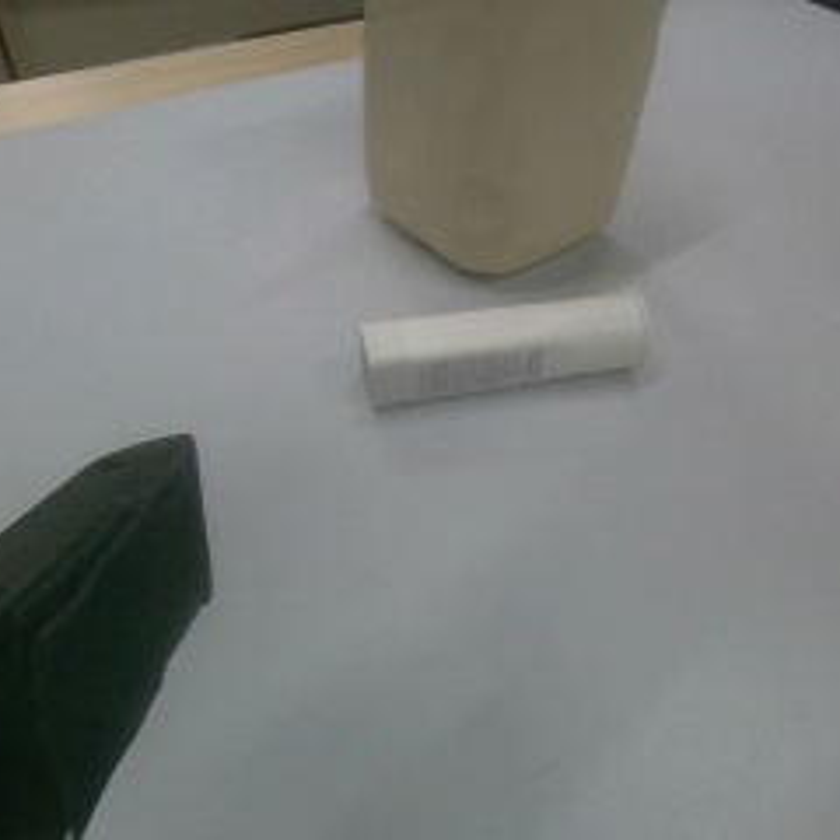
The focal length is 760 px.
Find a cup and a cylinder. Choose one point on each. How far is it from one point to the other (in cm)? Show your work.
Cup: at (505, 120), depth ≈ 22.8 cm
Cylinder: at (502, 351), depth ≈ 22.5 cm
Difference across the image ≈ 7.0 cm
Depth difference = 22.8 - 22.5 = 0.3 cm
Distance = √(difference across the image² + depth difference²) = √(7.0² + 0.3²) = 7.0 cm
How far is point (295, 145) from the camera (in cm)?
33.5
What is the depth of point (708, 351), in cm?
26.2
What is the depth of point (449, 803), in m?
0.155
